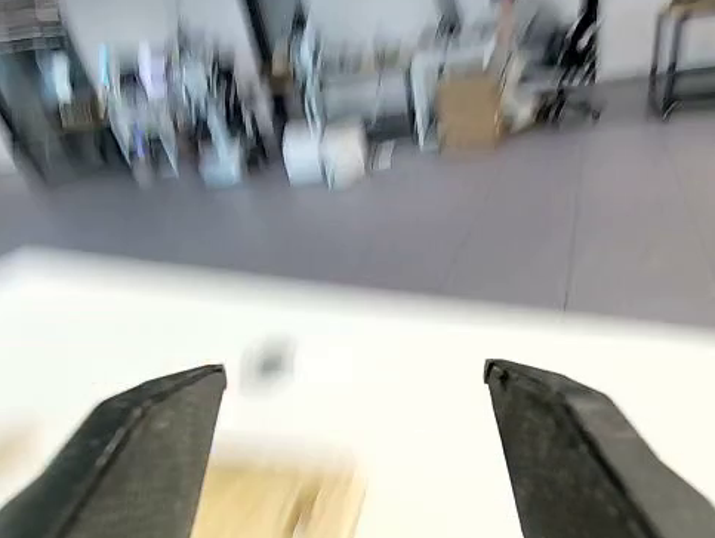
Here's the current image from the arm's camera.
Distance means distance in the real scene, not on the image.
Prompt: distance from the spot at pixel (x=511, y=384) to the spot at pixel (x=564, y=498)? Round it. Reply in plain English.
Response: Around 1 inch.

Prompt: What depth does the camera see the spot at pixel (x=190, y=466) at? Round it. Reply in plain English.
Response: 3 inches, roughly.

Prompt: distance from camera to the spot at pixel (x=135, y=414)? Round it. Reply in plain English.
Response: Its depth is about 3 inches.

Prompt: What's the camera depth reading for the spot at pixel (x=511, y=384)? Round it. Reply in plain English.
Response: The depth is 3 inches.

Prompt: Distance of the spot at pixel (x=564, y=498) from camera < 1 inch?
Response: no

